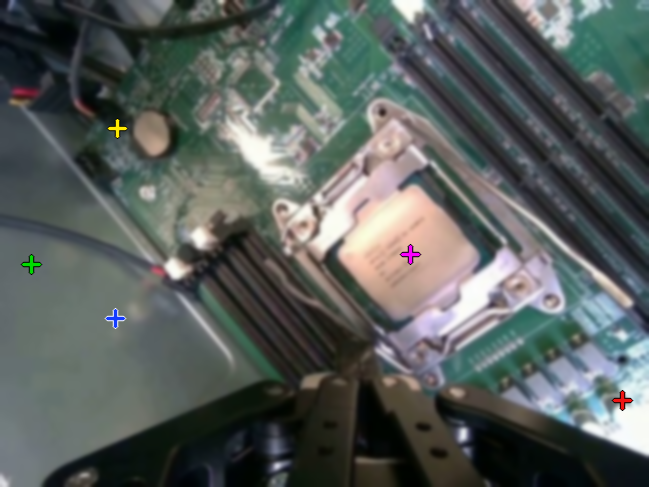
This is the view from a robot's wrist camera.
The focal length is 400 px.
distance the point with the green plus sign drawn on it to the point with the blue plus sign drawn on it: 4 centimetres
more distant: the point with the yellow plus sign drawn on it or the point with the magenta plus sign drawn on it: the point with the yellow plus sign drawn on it
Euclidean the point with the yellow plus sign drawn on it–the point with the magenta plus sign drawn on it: 15 centimetres
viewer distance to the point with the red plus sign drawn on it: 14 centimetres
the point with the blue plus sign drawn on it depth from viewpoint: 17 centimetres
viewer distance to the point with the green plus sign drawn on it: 16 centimetres
